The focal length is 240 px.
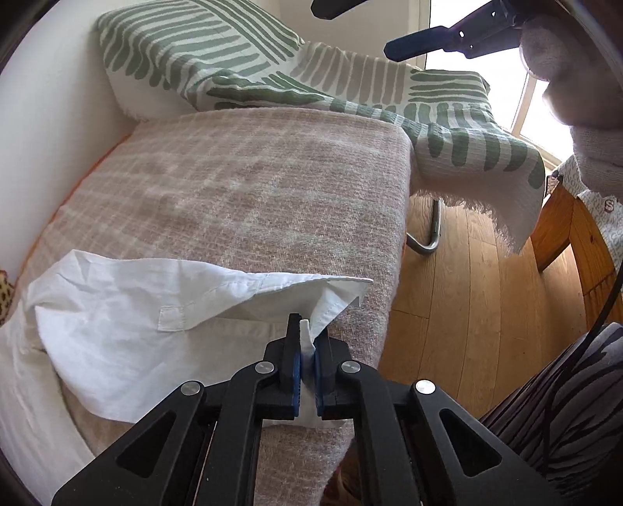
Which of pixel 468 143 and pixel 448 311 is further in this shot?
pixel 448 311

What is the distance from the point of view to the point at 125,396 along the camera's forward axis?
0.112 metres

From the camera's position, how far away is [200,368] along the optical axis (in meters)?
0.132

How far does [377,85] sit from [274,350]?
0.812m

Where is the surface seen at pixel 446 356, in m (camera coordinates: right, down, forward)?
(0.346, 0.243, 0.494)

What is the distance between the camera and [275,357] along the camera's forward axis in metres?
0.084

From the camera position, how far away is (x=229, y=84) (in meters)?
0.375

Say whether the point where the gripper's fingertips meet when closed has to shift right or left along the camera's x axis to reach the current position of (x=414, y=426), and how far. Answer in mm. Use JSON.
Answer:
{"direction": "right", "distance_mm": 33}

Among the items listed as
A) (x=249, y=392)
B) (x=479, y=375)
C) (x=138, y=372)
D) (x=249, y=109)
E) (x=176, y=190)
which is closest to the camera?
(x=249, y=392)

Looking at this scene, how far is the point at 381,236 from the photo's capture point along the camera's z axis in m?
0.186

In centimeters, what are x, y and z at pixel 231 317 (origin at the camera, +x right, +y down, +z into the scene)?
(-4.9, 3.7, 14.5)

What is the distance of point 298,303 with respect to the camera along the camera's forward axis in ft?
0.423

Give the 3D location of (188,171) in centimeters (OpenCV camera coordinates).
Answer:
(-14.5, -10.7, 25.4)

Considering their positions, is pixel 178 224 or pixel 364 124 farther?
pixel 364 124

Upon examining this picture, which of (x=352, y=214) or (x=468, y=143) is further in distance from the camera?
(x=468, y=143)

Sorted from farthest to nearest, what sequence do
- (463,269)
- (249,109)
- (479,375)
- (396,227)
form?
(463,269) > (479,375) > (249,109) > (396,227)

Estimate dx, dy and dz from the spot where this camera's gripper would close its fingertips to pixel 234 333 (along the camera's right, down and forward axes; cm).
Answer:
(-4.5, 1.2, 1.1)

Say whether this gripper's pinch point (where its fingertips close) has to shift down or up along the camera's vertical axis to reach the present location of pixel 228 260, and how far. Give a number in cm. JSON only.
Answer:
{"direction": "up", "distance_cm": 3.4}

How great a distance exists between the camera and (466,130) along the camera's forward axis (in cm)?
27.7

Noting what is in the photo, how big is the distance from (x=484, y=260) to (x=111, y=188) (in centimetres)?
95.3

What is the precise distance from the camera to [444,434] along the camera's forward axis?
0.141ft

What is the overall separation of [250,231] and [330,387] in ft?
0.488

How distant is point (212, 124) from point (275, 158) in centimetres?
17.4

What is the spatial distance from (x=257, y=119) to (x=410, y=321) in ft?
1.805

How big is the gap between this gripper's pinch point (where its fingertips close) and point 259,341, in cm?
3.3

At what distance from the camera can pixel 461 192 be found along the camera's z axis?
1.117 ft

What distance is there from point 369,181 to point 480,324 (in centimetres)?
57.2
